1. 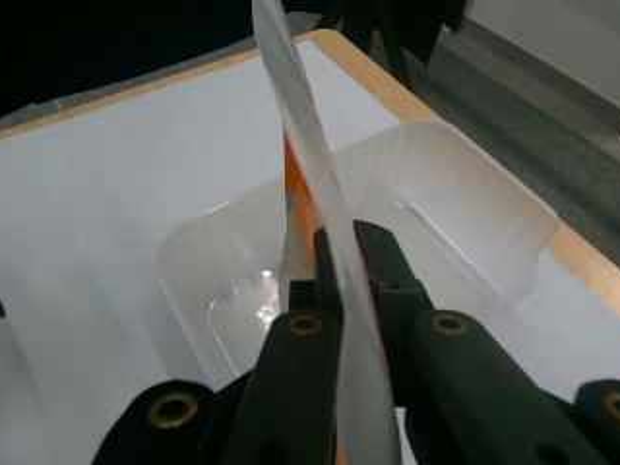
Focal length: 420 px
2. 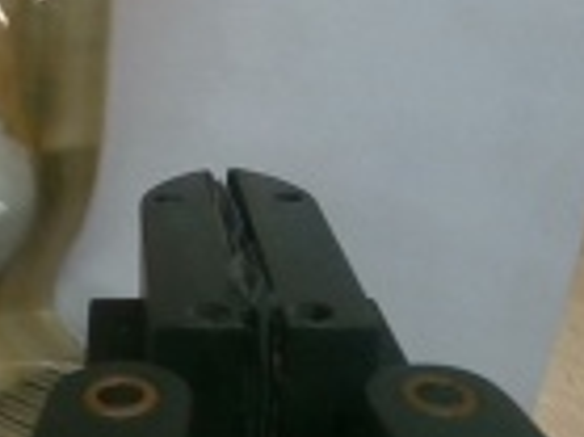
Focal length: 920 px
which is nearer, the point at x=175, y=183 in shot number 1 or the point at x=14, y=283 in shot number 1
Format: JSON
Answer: {"value": "point at x=14, y=283 in shot number 1"}
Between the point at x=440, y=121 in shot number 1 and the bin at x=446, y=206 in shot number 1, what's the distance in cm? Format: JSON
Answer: {"value_cm": 7.2}
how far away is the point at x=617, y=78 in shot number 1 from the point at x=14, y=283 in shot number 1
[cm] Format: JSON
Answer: {"value_cm": 176.4}
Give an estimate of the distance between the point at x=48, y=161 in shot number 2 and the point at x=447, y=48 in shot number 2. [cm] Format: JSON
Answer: {"value_cm": 7.2}
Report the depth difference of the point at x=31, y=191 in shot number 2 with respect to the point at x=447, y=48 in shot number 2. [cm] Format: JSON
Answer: {"value_cm": -4.7}
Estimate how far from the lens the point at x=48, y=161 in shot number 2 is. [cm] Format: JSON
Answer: {"value_cm": 10.7}
